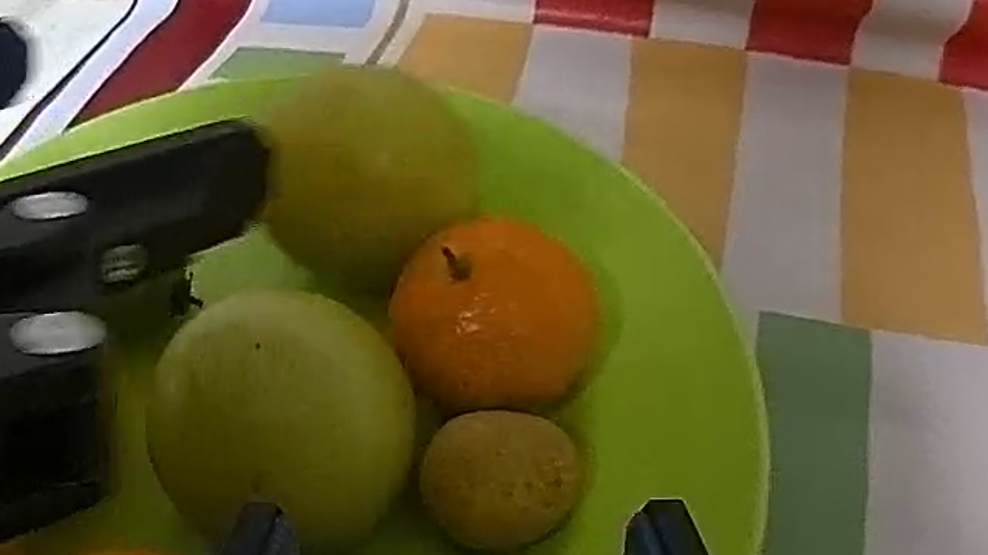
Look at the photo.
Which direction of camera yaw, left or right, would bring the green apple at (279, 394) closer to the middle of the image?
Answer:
Left
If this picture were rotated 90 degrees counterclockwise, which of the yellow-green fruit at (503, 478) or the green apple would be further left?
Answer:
The green apple
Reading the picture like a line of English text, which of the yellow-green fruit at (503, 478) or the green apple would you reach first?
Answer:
The green apple
